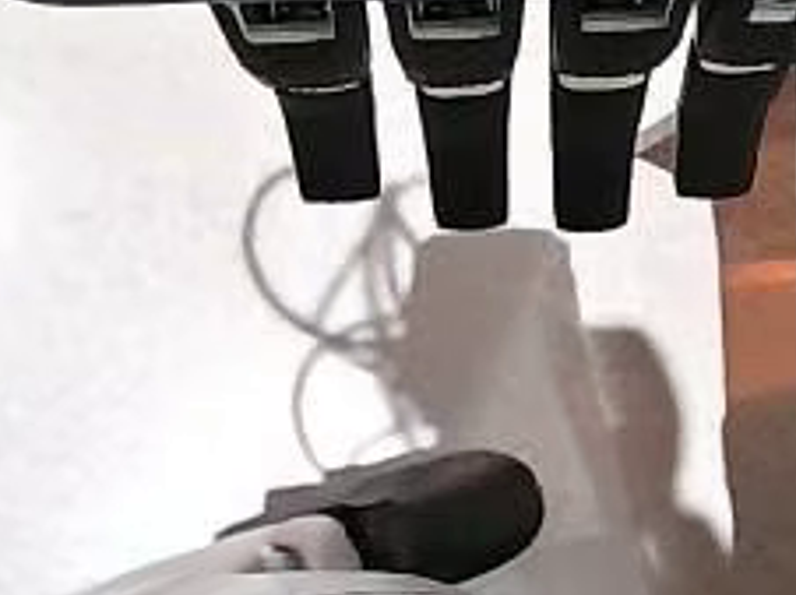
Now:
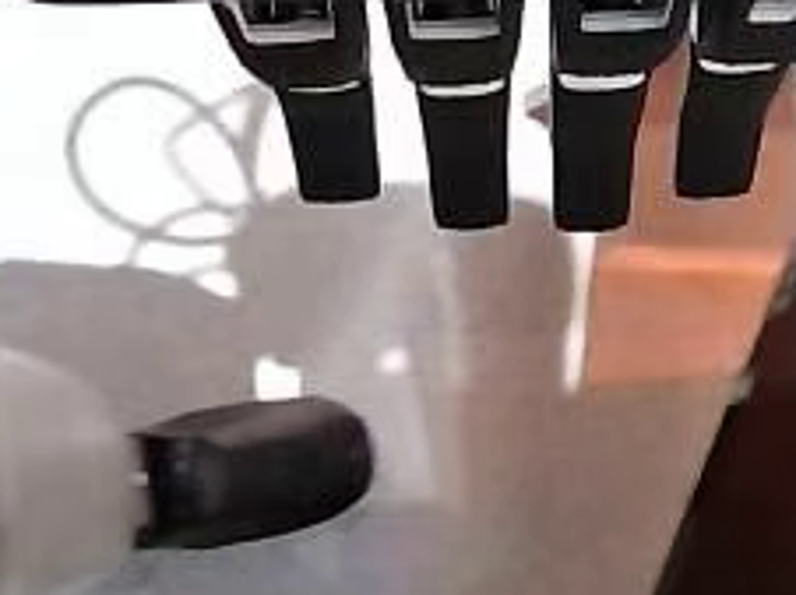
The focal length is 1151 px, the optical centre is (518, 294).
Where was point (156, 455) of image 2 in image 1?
[352, 523]
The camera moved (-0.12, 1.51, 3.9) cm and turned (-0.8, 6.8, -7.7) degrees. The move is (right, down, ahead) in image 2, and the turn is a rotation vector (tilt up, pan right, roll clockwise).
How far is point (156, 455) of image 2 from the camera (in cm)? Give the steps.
Same point in image 1: (352, 523)
Lens distortion: small
Without the rotation = (352, 523) rotated by (0.8, -6.8, 7.7) degrees = (181, 478)
Parallax in x = 181 - 156 = 25 px
Pixels from centre = 181 - 518 = -337 px
Depth = (focal length * move right - pixels from centre * move ahead) / parallax = (1151 * (-0.12) - (-337) * 3.9) / 25 = (-138.12 - (-1314.3)) / 25 = 1176.18 / 25 = 47.0 cm
